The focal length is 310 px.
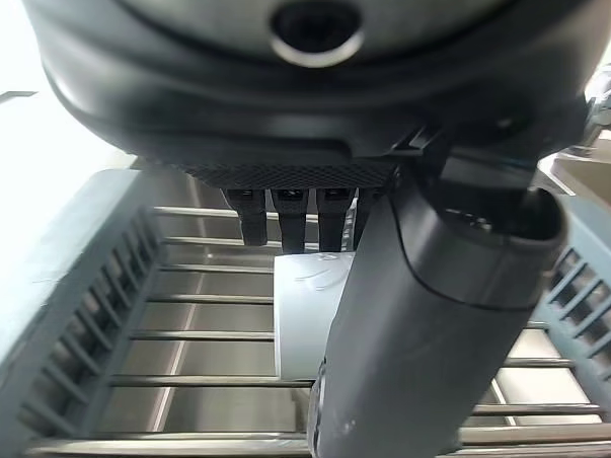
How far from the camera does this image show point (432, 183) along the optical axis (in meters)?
0.06

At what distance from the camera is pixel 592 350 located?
20.1 centimetres

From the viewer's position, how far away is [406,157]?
62mm

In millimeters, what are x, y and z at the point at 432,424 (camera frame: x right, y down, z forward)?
(32, 49, 74)

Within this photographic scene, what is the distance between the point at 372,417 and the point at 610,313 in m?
0.23

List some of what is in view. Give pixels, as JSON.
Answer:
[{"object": "cup", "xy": [297, 325]}]

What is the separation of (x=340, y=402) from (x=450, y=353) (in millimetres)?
35

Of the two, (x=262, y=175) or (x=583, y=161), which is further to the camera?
(x=583, y=161)

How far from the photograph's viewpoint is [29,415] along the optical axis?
0.434ft

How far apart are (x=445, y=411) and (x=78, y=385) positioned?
18.7cm

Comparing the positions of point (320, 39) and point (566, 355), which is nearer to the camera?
point (320, 39)

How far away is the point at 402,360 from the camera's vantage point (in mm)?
66

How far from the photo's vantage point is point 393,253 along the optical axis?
6.1cm

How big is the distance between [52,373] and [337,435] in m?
0.14

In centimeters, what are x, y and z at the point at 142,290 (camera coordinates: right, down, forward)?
(-12.0, 4.6, 22.9)

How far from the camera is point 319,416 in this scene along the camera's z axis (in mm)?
94

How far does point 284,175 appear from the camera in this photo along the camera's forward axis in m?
0.08

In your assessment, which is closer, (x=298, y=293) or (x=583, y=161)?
(x=298, y=293)
